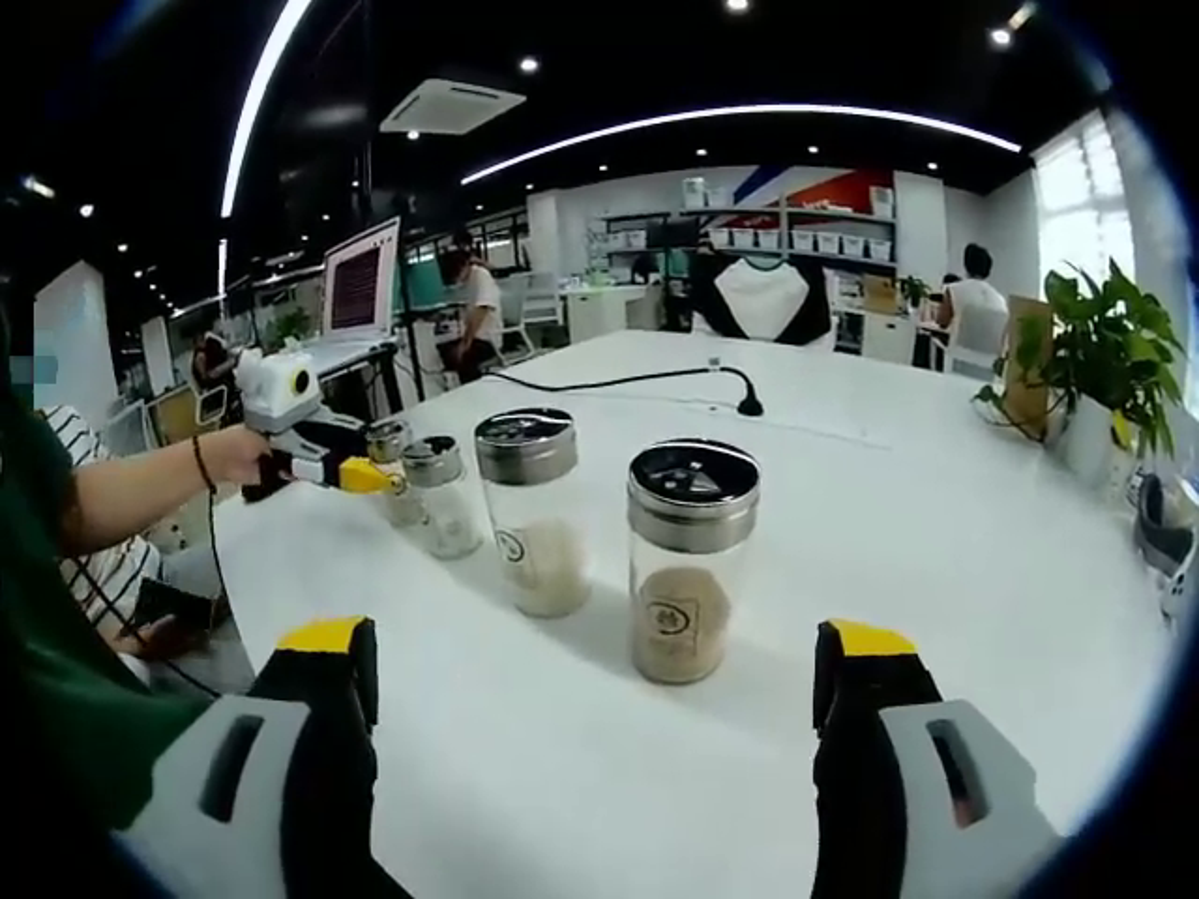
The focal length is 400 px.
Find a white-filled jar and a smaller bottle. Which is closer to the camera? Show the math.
White-filled jar: pixel (527, 448), depth ≈ 18.6 cm
Smaller bottle: pixel (435, 469), depth ≈ 25.4 cm
Comparison: 18.6 < 25.4
Closer: white-filled jar
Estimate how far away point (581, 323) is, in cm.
348.6
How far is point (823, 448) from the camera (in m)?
0.41
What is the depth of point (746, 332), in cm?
115.1
